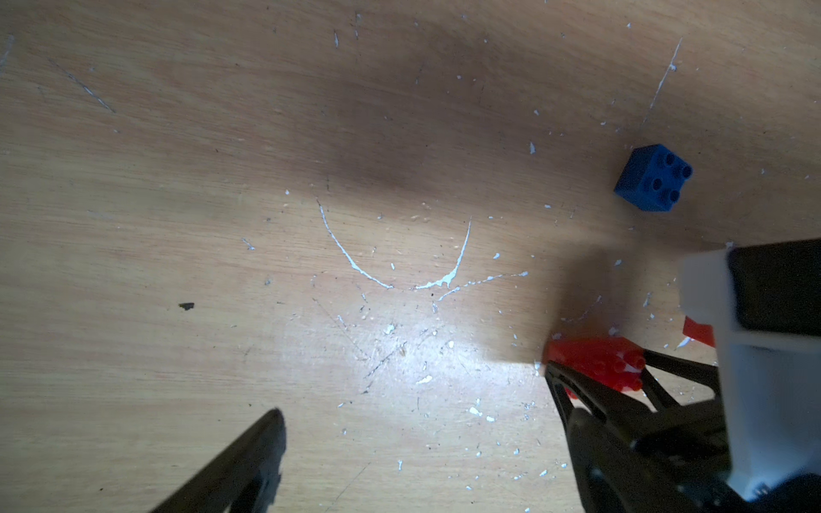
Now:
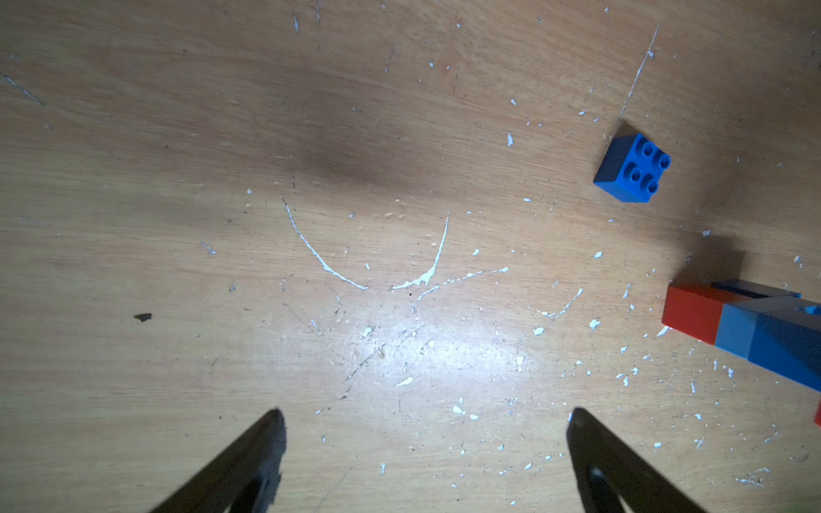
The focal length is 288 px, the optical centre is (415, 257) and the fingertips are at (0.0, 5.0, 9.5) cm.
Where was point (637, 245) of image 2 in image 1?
[657, 254]
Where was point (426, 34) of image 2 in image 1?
[455, 49]
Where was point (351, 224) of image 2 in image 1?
[379, 225]
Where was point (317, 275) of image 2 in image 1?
[345, 272]
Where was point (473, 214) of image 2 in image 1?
[495, 219]
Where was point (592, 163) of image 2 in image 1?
[613, 172]
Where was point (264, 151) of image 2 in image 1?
[303, 155]
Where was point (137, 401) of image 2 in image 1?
[176, 385]
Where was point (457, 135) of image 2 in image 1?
[481, 143]
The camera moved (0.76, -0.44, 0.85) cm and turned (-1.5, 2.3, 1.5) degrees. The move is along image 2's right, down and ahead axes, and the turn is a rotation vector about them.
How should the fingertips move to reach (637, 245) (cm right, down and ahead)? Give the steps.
Match in image 1: (657, 254)
Lens distortion: small
Corrected for the turn = (657, 254) rotated by (1.5, -2.3, -1.5) degrees = (638, 241)
Disparity in y = 241 − 245 = -4 px, too small to triangulate
Estimated depth ≈ 22.7 cm
Right of the camera = (x − centre x) × depth ÷ focal length = (637 − 415) × 22.7 ÷ 288 = 17.5 cm
Down from the camera = (y − centre y) × depth ÷ focal length = (245 − 257) × 22.7 ÷ 288 = -0.9 cm
From the fingertips = (right, down, depth) − fingertips = (17.5, -0.9, 22.7) − (0.0, 5.0, 9.5) = (17.5, -5.9, 13.2) cm
Between the fingers? no
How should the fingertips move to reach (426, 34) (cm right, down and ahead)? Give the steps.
Match in image 1: (455, 49)
Lens distortion: small
Corrected for the turn = (455, 49) rotated by (1.5, -2.3, -1.5) degrees = (438, 37)
Disparity in x = 438 − 426 = 12 px
Pixels from centre = 438 − 415 = 23 px
Depth = (focal length × move right − pixels from centre × move ahead) ÷ disparity = (288 × 0.76 − 23 × 0.85) ÷ 12 = (218.88 − 19.55) ÷ 12 = 199.33 ÷ 12 = 16.6 cm
Right of the camera ≈ 0.6 cm
Down from the camera ≈ -12.0 cm
From the fingertips = (right, down, depth) − fingertips = (0.6, -12.0, 16.6) − (0.0, 5.0, 9.5) = (0.6, -17.0, 7.1) cm
Between the fingers? no
